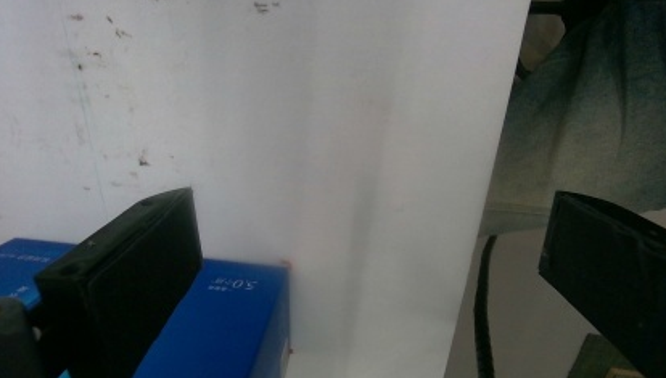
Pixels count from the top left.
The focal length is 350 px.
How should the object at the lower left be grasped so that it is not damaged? Gently, by its opposite sides
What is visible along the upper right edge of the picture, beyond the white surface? It appears to be faded blue denim fabric, such as a pair of jeans.
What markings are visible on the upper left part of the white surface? Small dark smudges and scuffs
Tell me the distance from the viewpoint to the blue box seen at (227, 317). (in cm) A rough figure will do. 23
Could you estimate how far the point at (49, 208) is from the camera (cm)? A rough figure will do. 29
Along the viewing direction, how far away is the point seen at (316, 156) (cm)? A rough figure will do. 25
